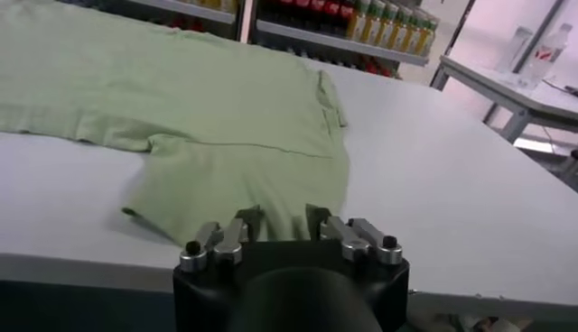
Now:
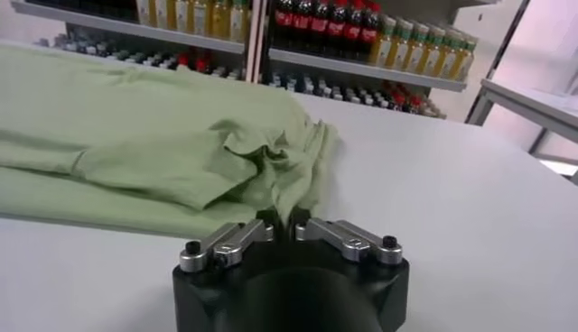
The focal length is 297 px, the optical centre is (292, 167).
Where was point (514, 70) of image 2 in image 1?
[467, 49]
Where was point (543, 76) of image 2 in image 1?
[491, 55]
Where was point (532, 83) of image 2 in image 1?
[483, 62]
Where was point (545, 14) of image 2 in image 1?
[495, 0]
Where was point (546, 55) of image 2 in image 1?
[495, 37]
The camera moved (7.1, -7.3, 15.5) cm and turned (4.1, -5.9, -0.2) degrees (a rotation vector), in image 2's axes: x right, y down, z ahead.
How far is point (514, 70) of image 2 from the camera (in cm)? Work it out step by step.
Match in image 1: (467, 49)
Lens distortion: small
With the camera's turn undone = (467, 49) rotated by (-4.1, 5.9, 0.2) degrees = (506, 66)
Shift in x = 506 − 514 = -8 px, too small to triangulate
Depth ≈ 183.7 cm
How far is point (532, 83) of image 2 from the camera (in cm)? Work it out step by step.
Match in image 1: (483, 62)
Lens distortion: small
With the camera's turn undone = (483, 62) rotated by (-4.1, 5.9, 0.2) degrees = (525, 79)
Shift in x = 525 − 532 = -7 px, too small to triangulate
Depth ≈ 187.8 cm
